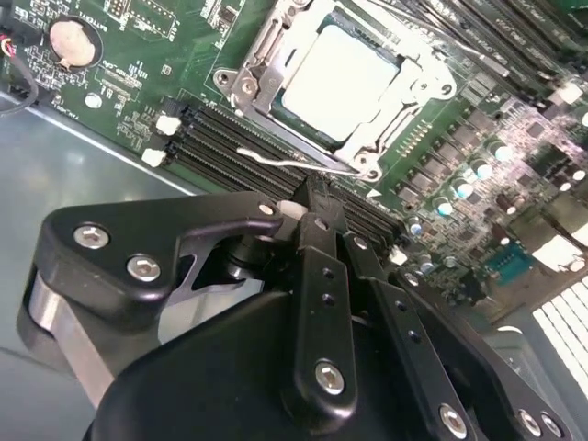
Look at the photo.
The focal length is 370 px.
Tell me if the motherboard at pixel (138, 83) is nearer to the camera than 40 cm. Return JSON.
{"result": true}
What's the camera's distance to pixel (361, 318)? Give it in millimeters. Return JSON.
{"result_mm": 95}
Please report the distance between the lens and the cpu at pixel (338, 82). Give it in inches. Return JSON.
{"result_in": 6.7}
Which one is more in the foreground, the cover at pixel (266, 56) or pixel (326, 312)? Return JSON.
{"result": "pixel (326, 312)"}
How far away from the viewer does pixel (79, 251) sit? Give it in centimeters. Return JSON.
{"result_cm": 6.5}
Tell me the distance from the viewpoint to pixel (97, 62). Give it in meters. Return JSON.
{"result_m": 0.176}
